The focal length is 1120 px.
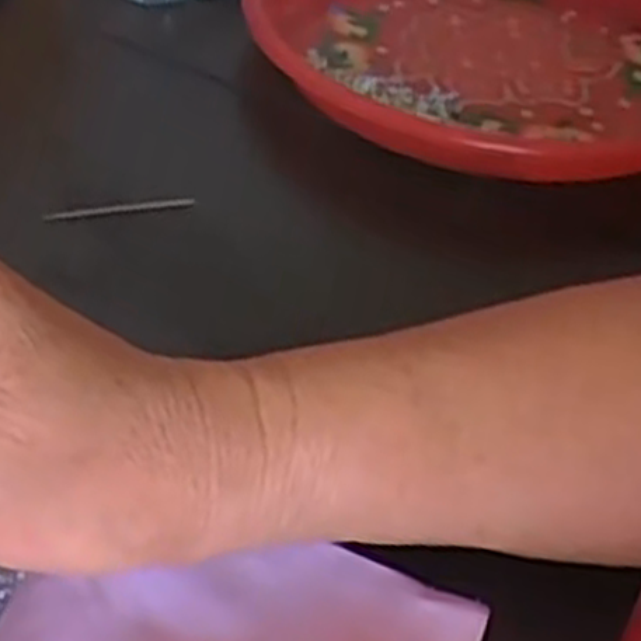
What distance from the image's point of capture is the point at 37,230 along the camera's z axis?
1.384 ft

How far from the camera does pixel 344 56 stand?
0.526 metres

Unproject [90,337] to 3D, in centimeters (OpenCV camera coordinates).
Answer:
(-4.9, 0.4, 23.5)

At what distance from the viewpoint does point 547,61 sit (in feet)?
1.793

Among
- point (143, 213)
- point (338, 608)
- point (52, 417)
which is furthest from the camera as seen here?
point (143, 213)

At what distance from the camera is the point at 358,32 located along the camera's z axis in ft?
1.789

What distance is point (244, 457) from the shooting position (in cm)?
24.6

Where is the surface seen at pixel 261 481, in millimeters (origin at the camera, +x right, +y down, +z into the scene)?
(-13, 36, 249)

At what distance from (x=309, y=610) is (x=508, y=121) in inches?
10.83

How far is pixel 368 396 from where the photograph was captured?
0.869 ft

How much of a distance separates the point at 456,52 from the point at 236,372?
333 millimetres

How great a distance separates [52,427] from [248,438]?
5.0 cm

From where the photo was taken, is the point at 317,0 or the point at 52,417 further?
the point at 317,0

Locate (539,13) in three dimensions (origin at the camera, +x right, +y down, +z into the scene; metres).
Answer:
(0.113, -0.159, 0.584)

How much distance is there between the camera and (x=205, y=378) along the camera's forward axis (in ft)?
0.825

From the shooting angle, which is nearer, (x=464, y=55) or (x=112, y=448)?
(x=112, y=448)

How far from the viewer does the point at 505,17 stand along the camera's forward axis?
0.578 metres

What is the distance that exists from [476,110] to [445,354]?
0.246m

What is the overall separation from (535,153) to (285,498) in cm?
23.7

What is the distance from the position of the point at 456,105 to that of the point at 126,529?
1.042ft

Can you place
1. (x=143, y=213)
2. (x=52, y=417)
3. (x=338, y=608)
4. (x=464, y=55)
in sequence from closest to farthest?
(x=52, y=417) → (x=338, y=608) → (x=143, y=213) → (x=464, y=55)

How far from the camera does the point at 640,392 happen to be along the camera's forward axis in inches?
11.50

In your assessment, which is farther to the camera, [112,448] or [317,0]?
[317,0]
